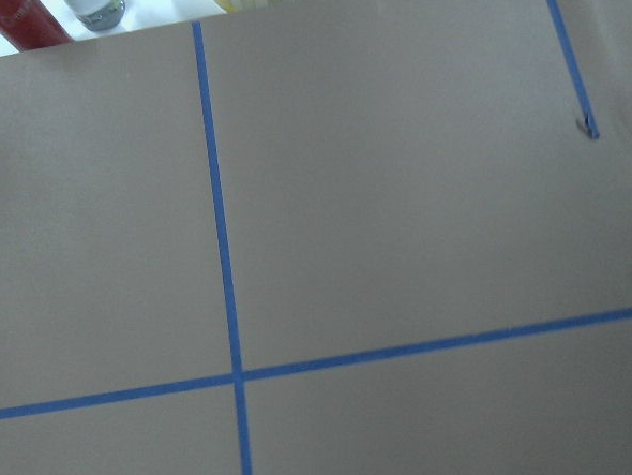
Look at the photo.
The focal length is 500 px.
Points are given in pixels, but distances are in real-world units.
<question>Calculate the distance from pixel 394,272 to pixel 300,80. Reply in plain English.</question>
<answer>The 3D distance between pixel 394,272 and pixel 300,80 comes to 205 mm.</answer>
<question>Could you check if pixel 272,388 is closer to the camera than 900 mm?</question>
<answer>yes</answer>
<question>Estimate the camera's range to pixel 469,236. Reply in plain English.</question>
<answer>The estimated depth of pixel 469,236 from the camera is 452 mm.</answer>
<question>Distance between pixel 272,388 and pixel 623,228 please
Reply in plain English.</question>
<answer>The 3D distance between pixel 272,388 and pixel 623,228 comes to 343 mm.</answer>
